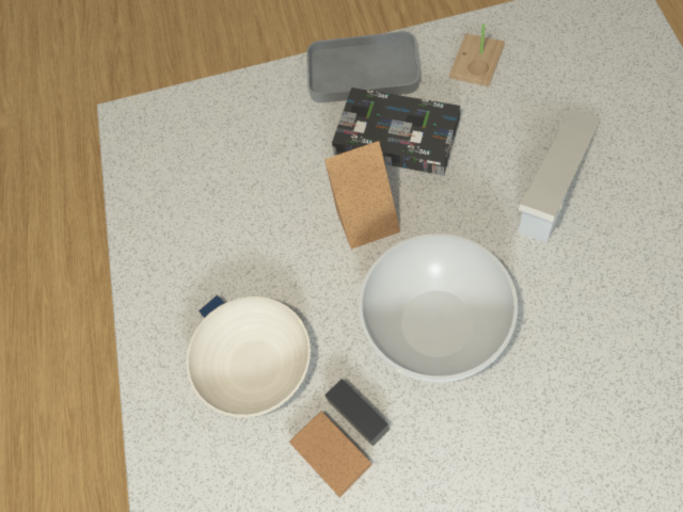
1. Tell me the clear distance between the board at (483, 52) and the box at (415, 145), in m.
approximately 0.072 m
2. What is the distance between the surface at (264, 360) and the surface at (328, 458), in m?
approximately 0.164 m
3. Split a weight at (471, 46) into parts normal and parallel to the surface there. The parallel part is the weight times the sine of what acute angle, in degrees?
approximately 0 deg
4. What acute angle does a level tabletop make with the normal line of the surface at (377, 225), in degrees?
approximately 25 deg
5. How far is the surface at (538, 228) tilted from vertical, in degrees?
approximately 0 deg
